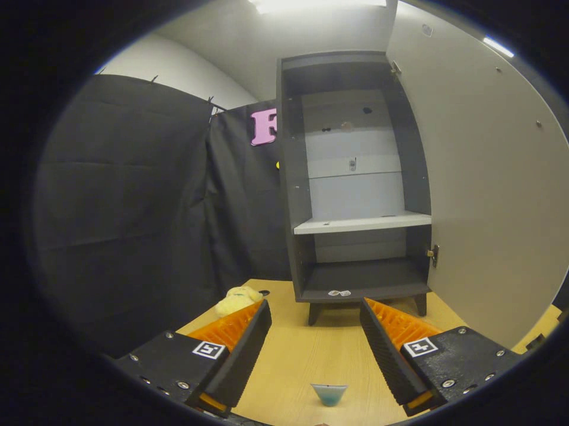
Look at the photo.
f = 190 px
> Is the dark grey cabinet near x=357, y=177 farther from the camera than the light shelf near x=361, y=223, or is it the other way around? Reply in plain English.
I'd go with the dark grey cabinet.
